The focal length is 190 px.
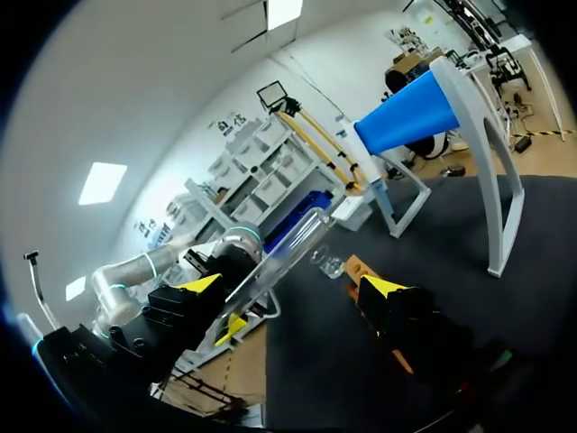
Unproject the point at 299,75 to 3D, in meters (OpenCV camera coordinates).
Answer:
(0.111, -1.975, 2.278)

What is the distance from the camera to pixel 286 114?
208.8cm

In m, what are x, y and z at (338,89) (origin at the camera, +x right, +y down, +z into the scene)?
(0.685, -1.781, 2.347)

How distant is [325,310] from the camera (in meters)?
0.419

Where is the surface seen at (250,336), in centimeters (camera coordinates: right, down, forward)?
(-55.5, 166.1, 207.9)

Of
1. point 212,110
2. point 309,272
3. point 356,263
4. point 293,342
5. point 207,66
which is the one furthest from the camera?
point 212,110

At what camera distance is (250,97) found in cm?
226.5

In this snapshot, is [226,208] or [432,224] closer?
[432,224]

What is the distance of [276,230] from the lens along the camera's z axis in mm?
2402

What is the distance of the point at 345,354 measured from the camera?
263mm

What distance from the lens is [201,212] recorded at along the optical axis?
2.053m

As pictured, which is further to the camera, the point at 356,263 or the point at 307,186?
the point at 307,186

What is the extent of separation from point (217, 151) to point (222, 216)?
3.275 feet

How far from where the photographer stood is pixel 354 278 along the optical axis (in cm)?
30.4

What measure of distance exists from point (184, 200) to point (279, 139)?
4.139 ft

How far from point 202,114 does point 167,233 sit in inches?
70.68

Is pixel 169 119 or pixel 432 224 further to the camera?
pixel 169 119

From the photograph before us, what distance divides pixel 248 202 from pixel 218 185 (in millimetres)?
679

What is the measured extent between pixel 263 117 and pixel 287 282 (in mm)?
2229

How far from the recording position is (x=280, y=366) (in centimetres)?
34.5

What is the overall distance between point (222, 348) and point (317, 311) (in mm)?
2629

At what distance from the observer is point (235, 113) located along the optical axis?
89.50 inches

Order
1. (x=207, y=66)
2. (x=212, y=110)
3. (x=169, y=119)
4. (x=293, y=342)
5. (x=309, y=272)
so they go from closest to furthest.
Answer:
1. (x=293, y=342)
2. (x=309, y=272)
3. (x=207, y=66)
4. (x=169, y=119)
5. (x=212, y=110)
